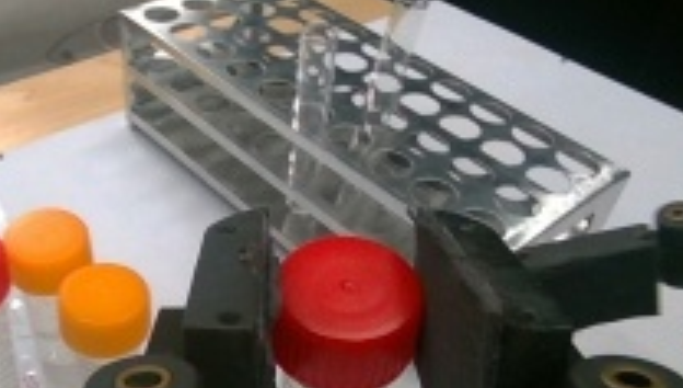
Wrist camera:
Query: Say which is more distant from the camera: the point at (244, 73) or the point at (231, 379).
Result: point at (244, 73)
Query: Say which is more distant from the camera: the point at (205, 1) or the point at (635, 18).
Result: point at (635, 18)
Query: Say which is more distant from the camera: the point at (139, 159) or the point at (605, 41).
Result: point at (605, 41)
Query: For this image, determine the depth of the point at (533, 37). I need it in cm. Roughly is fine.
Result: 130
Query: Q: distance between the point at (244, 73) and the point at (533, 37) in cm? Roughly is fine.
Result: 104
Query: How far does the point at (231, 379) sit from the point at (205, 1) in cm? Roughly is fine.
Result: 35
